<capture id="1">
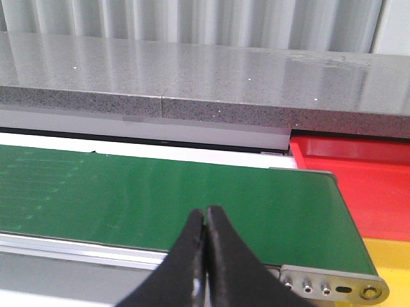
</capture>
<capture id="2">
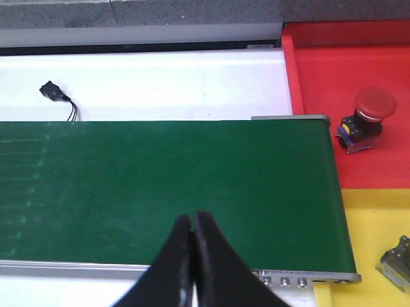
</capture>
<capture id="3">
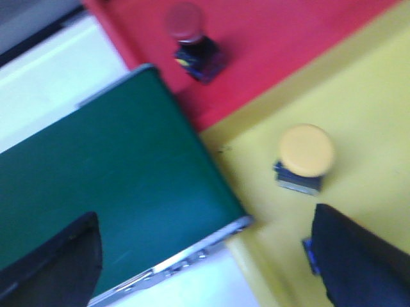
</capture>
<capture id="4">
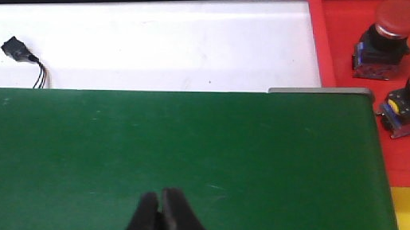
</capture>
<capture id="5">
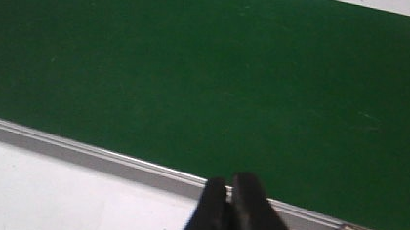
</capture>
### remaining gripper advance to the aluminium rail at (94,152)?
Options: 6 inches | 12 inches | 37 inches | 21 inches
6 inches

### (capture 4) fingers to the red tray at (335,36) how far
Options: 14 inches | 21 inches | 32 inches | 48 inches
14 inches

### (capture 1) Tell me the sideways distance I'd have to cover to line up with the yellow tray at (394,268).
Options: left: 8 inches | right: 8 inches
right: 8 inches

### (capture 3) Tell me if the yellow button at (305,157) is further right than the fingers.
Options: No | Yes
Yes

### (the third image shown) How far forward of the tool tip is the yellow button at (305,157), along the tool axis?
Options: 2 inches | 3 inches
3 inches

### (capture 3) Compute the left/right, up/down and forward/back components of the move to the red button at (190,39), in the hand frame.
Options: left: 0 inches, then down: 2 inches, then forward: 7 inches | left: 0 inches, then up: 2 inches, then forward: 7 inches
left: 0 inches, then up: 2 inches, then forward: 7 inches

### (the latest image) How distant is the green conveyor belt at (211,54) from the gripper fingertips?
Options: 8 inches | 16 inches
8 inches

